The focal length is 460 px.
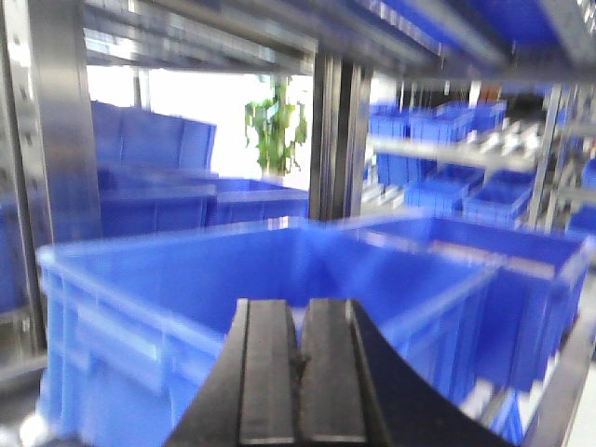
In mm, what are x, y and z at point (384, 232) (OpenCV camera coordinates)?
(172, 53, 896)

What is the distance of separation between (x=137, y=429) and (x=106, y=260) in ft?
0.60

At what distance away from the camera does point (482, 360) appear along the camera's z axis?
1.967 feet

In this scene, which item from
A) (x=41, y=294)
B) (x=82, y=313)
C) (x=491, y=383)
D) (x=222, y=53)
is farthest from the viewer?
(x=222, y=53)

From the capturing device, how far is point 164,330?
1.006ft

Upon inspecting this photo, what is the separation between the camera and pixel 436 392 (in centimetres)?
7.8

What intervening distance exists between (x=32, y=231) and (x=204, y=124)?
2.710 feet

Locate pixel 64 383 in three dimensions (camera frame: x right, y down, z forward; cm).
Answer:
(-20.6, 15.9, 41.5)

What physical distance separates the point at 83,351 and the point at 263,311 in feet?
1.12

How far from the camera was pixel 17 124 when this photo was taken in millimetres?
500

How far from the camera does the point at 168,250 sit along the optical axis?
53.6cm

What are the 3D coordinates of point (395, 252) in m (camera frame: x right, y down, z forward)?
(0.138, 0.066, 0.637)

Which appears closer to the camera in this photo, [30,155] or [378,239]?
[30,155]

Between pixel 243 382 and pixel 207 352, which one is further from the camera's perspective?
pixel 207 352

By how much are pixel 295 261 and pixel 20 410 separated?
15.74 inches

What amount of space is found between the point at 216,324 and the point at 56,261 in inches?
10.28

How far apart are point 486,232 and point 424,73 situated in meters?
0.35

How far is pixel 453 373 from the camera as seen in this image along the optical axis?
1.632 feet

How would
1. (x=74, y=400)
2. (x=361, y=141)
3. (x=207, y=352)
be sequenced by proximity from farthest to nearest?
(x=361, y=141), (x=74, y=400), (x=207, y=352)

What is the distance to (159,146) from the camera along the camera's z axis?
1.25m

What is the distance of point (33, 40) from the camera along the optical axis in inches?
18.02

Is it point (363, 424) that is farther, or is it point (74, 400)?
point (74, 400)

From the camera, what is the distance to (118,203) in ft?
2.29
